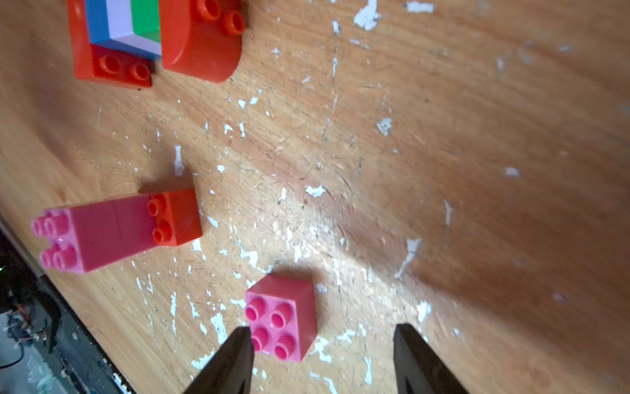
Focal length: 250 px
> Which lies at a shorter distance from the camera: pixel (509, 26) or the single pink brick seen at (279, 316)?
Pixel (509, 26) is nearer the lens.
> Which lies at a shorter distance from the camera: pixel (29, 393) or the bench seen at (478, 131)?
The bench seen at (478, 131) is nearer the lens.
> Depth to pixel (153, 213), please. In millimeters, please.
It's 156mm away.
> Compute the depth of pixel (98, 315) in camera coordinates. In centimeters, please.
It's roughly 26.4cm from the lens.
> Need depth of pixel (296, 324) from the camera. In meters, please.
Around 0.127m.
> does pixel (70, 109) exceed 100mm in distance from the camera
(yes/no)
yes
